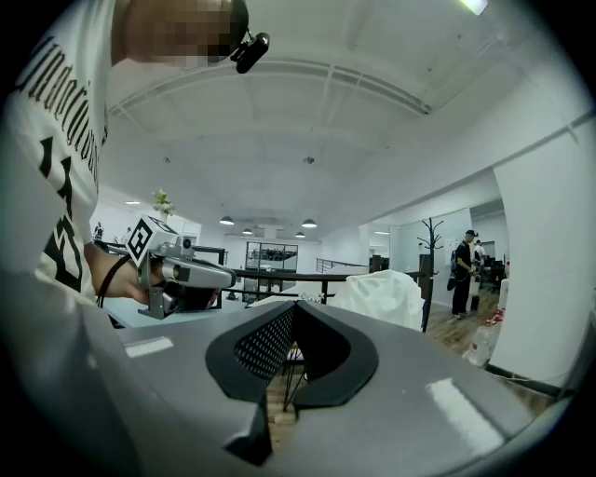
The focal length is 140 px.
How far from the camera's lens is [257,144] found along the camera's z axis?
2.941m

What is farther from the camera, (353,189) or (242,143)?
(353,189)

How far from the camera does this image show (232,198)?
550.6 centimetres

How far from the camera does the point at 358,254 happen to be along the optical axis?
416.7 centimetres

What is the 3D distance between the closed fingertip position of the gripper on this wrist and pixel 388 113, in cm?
313.9

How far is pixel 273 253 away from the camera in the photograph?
255.08 inches

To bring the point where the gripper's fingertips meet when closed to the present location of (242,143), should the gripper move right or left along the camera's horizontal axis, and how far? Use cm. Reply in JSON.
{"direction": "left", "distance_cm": 131.8}

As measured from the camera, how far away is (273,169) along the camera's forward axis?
3.866 metres

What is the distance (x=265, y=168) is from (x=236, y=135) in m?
1.305

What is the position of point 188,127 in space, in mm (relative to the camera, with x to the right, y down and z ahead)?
(-2365, -2260, 2137)

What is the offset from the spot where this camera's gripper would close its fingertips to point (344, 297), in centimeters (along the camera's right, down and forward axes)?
(19.3, 21.6, 42.9)

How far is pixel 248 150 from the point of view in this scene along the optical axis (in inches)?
122.44

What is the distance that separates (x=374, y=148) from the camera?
9.022 ft

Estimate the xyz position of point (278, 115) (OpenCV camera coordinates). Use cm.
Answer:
(-36.9, -217.9, 216.6)

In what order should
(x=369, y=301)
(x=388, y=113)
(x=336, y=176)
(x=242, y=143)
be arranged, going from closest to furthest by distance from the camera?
1. (x=369, y=301)
2. (x=388, y=113)
3. (x=242, y=143)
4. (x=336, y=176)

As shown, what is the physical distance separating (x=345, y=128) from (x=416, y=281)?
2.992 meters

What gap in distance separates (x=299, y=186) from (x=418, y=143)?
363.4 centimetres

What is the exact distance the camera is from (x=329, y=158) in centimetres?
335.9

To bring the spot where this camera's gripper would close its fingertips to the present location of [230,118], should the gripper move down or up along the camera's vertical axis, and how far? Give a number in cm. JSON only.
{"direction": "up", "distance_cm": 228.4}

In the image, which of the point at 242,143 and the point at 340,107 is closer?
the point at 340,107

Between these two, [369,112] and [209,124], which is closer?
[369,112]

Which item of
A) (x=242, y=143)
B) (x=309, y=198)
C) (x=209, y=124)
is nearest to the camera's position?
(x=209, y=124)

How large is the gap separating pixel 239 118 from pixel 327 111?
65.41 inches

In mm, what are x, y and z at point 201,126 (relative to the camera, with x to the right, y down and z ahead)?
(-2054, -2247, 2209)

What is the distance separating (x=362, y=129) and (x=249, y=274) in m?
3.200

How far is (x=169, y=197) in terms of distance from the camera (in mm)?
3537

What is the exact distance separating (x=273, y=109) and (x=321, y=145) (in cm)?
134.7
